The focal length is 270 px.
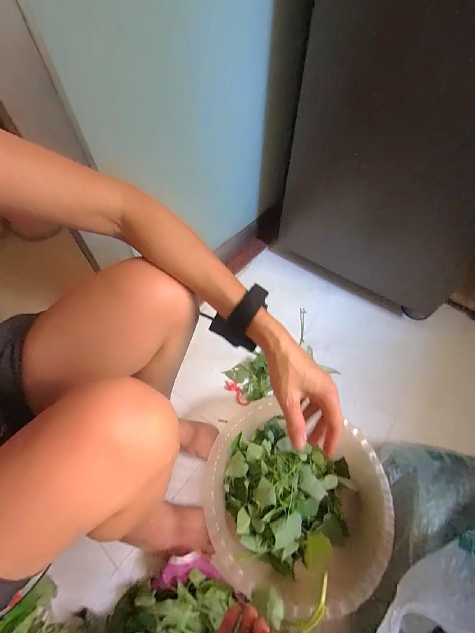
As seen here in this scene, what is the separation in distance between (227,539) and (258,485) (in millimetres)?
98

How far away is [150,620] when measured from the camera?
417 mm

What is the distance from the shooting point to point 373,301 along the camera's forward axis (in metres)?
0.835

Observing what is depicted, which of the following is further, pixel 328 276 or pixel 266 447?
pixel 328 276

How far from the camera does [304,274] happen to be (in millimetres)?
912

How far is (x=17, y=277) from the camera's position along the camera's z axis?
851 mm

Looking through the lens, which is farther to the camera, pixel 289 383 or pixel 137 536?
pixel 137 536

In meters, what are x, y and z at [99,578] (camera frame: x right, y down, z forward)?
(-0.250, 0.475, 0.478)

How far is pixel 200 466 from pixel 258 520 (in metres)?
0.164

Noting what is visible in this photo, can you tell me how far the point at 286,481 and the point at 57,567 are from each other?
0.454 m

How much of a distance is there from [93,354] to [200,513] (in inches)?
15.85

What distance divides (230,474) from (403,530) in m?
0.305

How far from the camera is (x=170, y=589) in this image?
0.443 m

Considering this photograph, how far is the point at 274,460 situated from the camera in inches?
21.34

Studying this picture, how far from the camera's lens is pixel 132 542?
48.6 cm

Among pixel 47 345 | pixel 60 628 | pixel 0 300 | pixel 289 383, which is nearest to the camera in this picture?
pixel 289 383

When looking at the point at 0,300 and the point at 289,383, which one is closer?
the point at 289,383

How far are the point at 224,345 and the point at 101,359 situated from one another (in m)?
0.437

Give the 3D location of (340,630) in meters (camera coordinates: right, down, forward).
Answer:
(0.176, 0.535, 0.449)

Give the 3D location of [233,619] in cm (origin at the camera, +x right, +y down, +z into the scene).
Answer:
(-0.4, 31.5, 27.4)

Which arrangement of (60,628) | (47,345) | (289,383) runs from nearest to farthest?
(289,383) → (47,345) → (60,628)

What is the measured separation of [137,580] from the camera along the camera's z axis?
18.58 inches

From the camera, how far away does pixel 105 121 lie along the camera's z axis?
0.847 metres
